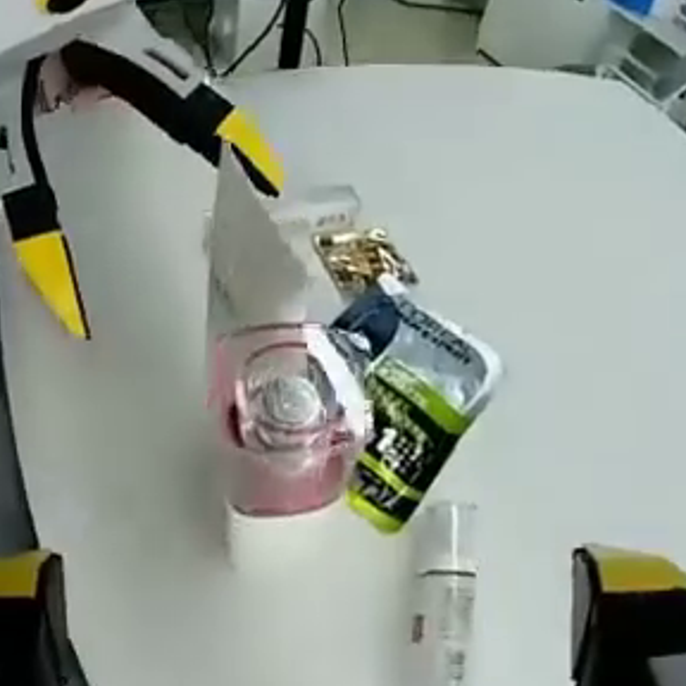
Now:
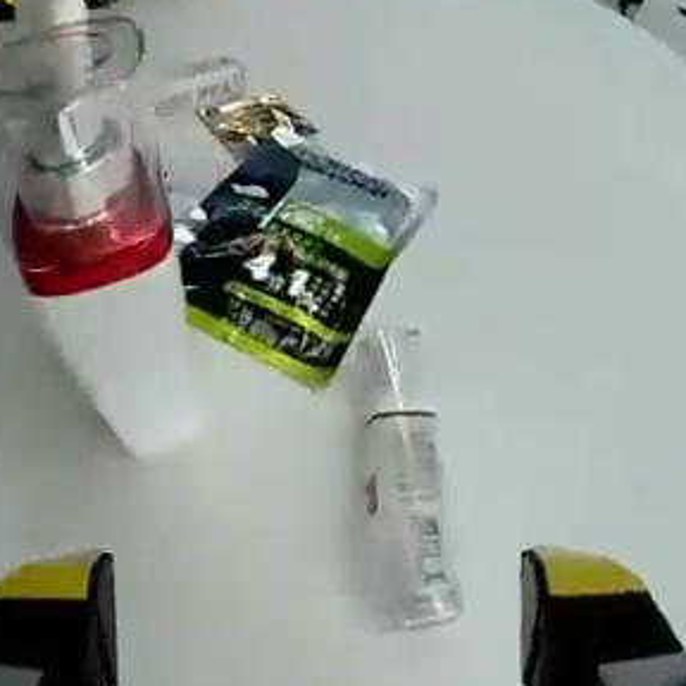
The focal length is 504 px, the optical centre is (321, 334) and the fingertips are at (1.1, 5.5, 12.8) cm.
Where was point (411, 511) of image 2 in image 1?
[446, 645]
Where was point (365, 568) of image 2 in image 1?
[404, 680]
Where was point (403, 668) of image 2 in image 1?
out of view
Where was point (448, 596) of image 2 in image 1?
out of view
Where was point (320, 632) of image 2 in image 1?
out of view
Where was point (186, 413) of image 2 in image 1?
[283, 539]
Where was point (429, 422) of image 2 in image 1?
[472, 581]
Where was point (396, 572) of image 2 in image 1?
out of view
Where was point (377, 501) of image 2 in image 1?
[422, 634]
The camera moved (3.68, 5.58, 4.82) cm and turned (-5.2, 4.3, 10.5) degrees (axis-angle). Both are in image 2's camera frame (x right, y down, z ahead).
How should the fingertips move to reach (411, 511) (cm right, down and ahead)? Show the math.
Same point in image 1: (446, 645)
Lens distortion: too large to triangulate
Depth by eye ≈ 17.1 cm
Right of the camera ≈ 3.2 cm
Down from the camera ≈ 6.4 cm
From the fingertips = (right, down, depth) − fingertips = (3.2, 6.4, 17.1) − (1.1, 5.5, 12.8) = (2.1, 0.9, 4.3) cm
Between the fingers? no
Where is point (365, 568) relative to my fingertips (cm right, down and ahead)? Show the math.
Same point in image 1: (404, 680)
Lens distortion: too large to triangulate
Depth by eye ≈ 18.4 cm
Right of the camera ≈ 1.8 cm
Down from the camera ≈ 9.3 cm
From the fingertips = (right, down, depth) − fingertips = (1.8, 9.3, 18.4) − (1.1, 5.5, 12.8) = (0.7, 3.8, 5.6) cm
Between the fingers? no
